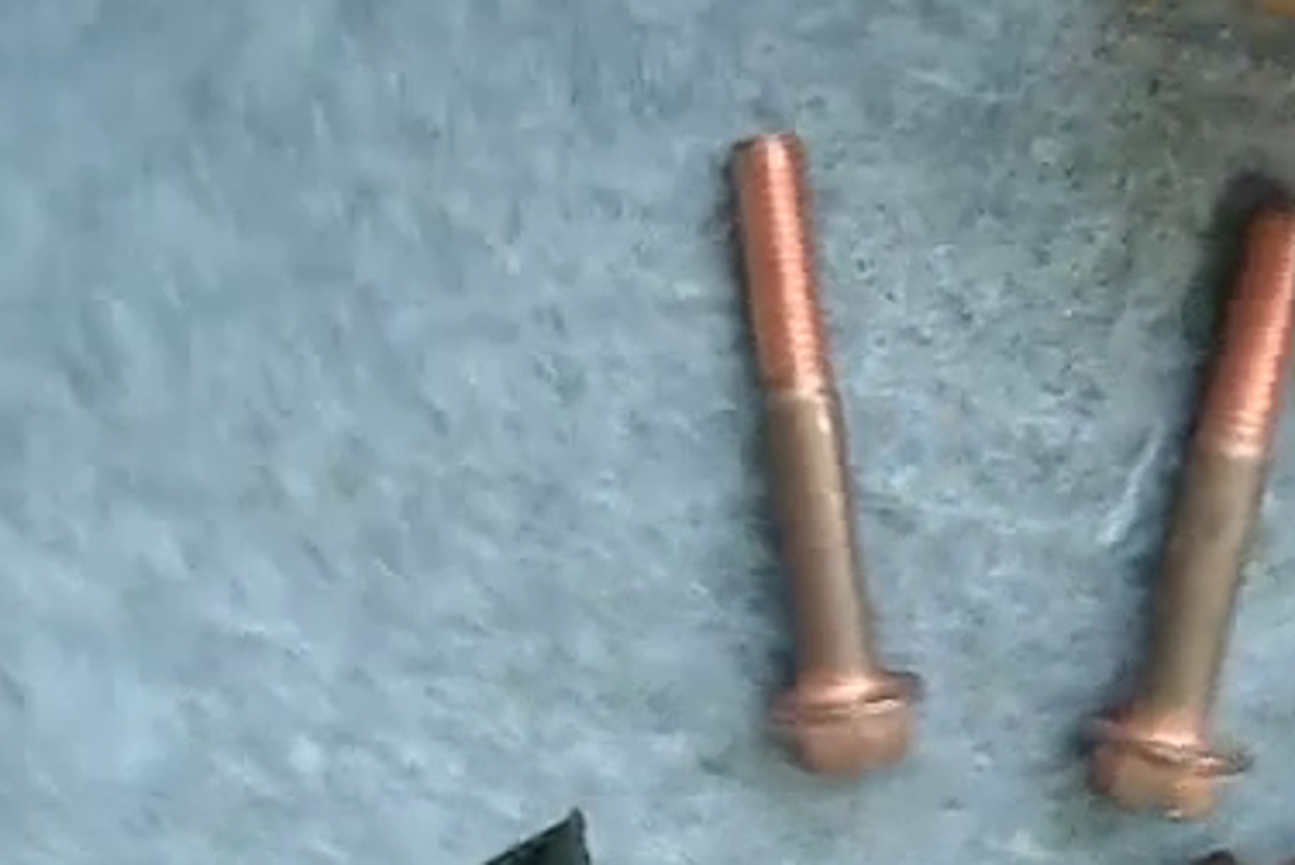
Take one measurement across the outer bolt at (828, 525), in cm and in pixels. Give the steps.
Physical size: about 7.5 cm
Endpoints: (796, 143), (849, 775)
Size in the image = sqrt((849 - 796)^2 + (775 - 143)^2) = 634 px
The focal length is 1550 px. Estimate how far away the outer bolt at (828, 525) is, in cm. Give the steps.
Depth = focal length * physical size / size in the image = 1550 * 7.5 / 634 = 18.3 cm
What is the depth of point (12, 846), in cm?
19.9
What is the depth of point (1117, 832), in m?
0.199
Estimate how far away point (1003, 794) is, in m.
0.198
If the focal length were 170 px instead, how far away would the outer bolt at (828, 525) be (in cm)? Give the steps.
Depth = focal length * physical size / size in the image = 170 * 7.5 / 634 = 2.0 cm
